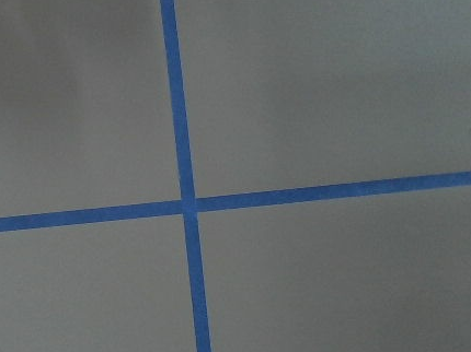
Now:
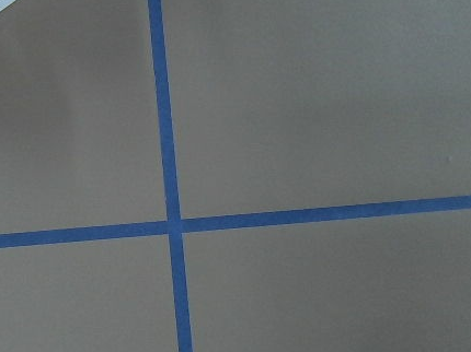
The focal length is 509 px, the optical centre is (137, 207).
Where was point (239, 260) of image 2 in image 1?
[256, 240]
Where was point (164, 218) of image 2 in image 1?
[179, 197]
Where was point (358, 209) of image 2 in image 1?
[379, 185]
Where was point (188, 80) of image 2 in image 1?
[201, 53]
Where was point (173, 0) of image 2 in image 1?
out of view
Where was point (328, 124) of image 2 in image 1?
[347, 96]
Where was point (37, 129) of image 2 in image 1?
[44, 107]
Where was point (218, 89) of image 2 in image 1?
[232, 61]
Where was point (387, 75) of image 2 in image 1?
[408, 45]
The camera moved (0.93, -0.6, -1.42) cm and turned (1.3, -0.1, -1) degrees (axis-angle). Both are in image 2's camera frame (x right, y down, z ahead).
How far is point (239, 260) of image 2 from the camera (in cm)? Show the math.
Match in image 1: (256, 240)
Lens distortion: small
Corrected for the turn = (256, 240) rotated by (-1.3, 0.1, 1) degrees = (256, 254)
Disparity in x = 256 - 239 = 17 px
Pixels from centre = 256 - 137 = 119 px
Depth = (focal length * move right - pixels from centre * move ahead) / disparity = (509 * 0.93 - 119 * (-1.42)) / 17 = (473.37 - (-168.98)) / 17 = 642.35 / 17 = 37.8 cm
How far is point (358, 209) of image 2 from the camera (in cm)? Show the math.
Match in image 1: (379, 185)
Lens distortion: small
Corrected for the turn = (379, 185) rotated by (-1.3, 0.1, 1) degrees = (380, 201)
Disparity in x = 380 - 358 = 22 px
Pixels from centre = 380 - 137 = 243 px
Depth = (focal length * move right - pixels from centre * move ahead) / disparity = (509 * 0.93 - 243 * (-1.42)) / 22 = (473.37 - (-345.06)) / 22 = 818.43 / 22 = 37.2 cm
